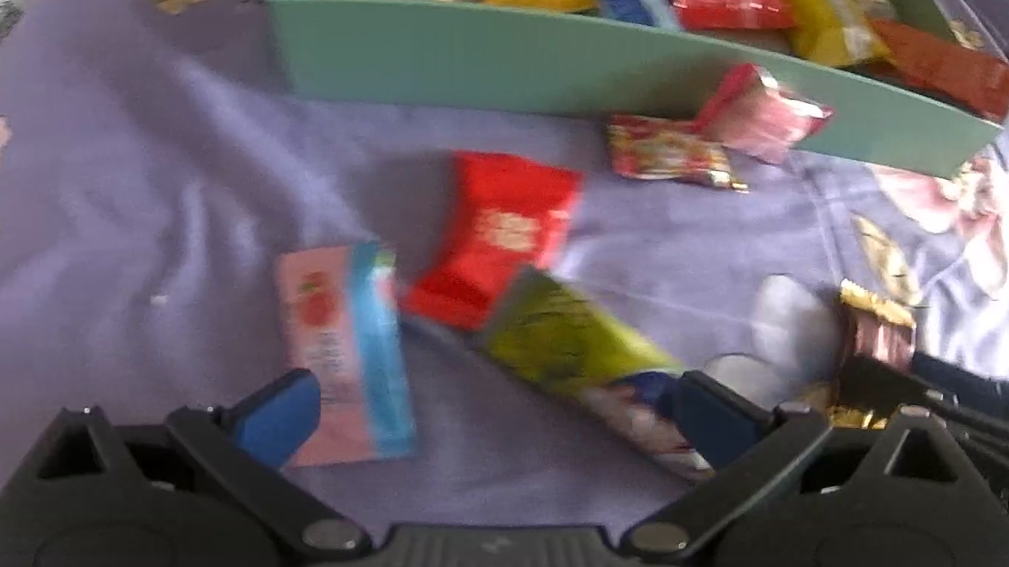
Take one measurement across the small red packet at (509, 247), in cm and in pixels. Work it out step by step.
Real span ≈ 3.7 cm
Opposite edges: (448, 226), (551, 262)
Apparent span = √((551 - 448)² + (262 - 226)²) = 109 px
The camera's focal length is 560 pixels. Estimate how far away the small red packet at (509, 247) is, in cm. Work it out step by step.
Distance from the camera = focal length × real span / apparent span = 560 × 3.7 / 109 = 19.0 cm
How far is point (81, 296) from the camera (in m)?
0.177
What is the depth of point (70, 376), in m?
0.162
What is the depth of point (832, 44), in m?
0.258
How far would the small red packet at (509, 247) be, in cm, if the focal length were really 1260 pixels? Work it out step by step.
Distance from the camera = focal length × real span / apparent span = 1260 × 3.7 / 109 = 42.8 cm
